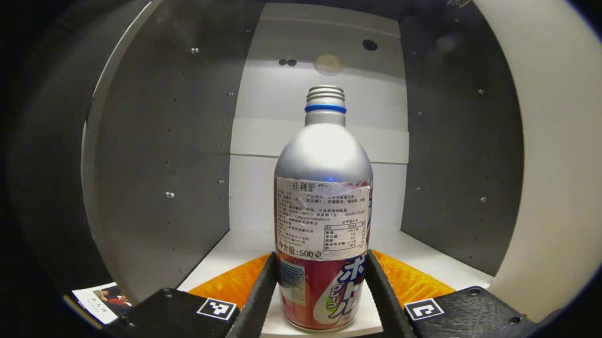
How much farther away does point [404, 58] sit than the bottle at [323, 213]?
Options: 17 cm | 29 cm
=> 29 cm
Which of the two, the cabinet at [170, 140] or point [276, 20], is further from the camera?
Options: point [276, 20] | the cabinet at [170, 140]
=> point [276, 20]
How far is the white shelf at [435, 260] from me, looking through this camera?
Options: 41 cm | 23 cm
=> 23 cm
